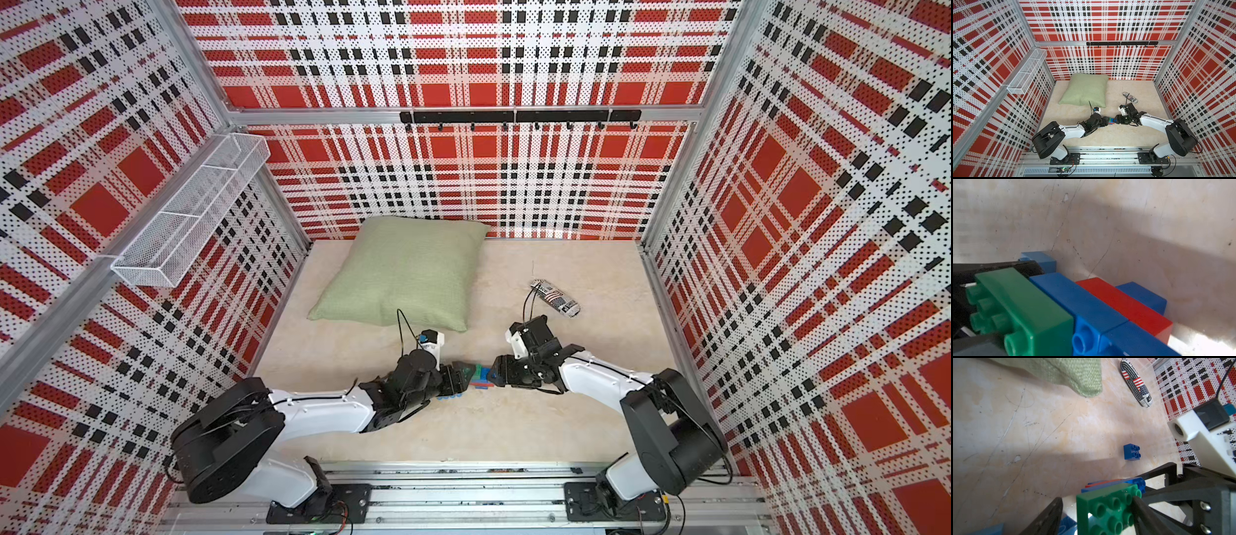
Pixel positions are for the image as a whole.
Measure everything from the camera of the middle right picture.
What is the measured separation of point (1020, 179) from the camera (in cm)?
26.5

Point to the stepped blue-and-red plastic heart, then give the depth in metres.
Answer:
(1095,307), 0.108 metres

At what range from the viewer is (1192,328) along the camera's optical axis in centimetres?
12.0

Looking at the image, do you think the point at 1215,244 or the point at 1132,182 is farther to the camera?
the point at 1132,182

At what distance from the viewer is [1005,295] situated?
118 millimetres

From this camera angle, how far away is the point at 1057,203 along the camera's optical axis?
8.52 inches

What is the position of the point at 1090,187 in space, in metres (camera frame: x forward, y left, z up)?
(0.178, 0.001, 0.061)

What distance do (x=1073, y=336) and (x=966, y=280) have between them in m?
0.110

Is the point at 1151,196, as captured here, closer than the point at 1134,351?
No

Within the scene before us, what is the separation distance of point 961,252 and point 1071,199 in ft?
1.159

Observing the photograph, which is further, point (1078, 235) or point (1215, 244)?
point (1078, 235)

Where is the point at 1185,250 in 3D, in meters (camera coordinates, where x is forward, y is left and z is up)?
(0.118, -0.055, 0.010)

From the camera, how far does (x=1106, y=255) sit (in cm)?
17.1

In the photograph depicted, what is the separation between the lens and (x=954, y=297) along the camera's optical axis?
182mm

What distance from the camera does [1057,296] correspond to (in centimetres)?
11.6

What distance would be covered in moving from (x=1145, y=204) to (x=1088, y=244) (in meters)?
0.066

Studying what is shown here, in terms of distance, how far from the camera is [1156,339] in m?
0.090

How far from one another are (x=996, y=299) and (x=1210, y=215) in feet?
0.385
